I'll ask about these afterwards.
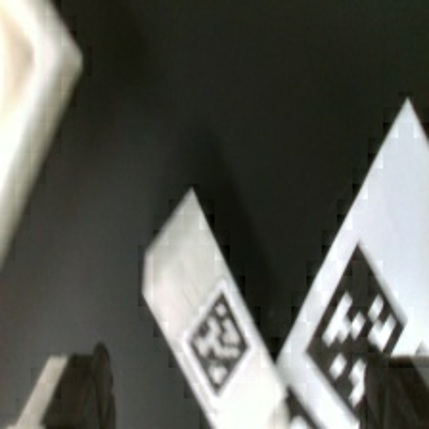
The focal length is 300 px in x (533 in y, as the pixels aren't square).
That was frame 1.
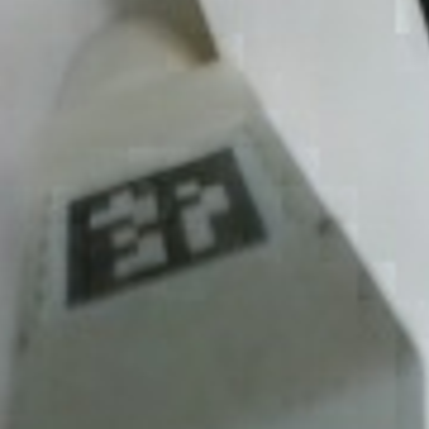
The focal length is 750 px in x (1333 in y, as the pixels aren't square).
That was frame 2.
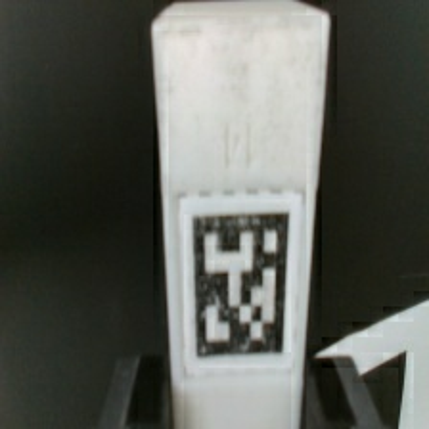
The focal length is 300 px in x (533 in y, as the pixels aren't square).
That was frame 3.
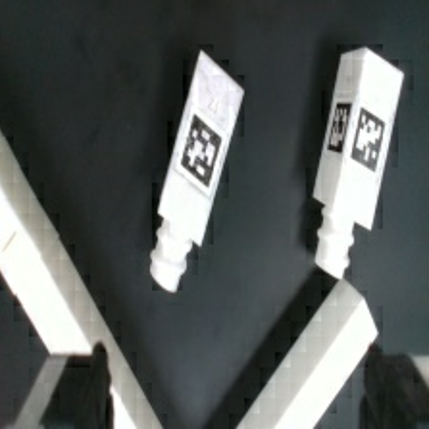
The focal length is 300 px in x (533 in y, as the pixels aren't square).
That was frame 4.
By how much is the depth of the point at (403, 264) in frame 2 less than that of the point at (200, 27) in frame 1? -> 0.8 in.
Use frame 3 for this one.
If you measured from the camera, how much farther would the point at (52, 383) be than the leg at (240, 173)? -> 1.8 in.
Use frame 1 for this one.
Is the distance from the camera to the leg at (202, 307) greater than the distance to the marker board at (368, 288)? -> Nope.
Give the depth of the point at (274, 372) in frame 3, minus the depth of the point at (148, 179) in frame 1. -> -3.3 in.
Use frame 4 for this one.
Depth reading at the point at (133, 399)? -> 8.3 in.
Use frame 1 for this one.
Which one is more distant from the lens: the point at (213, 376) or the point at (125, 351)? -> The point at (125, 351).
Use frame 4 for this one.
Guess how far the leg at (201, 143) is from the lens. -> 7.3 in.
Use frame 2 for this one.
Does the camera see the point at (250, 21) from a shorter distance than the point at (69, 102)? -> Yep.
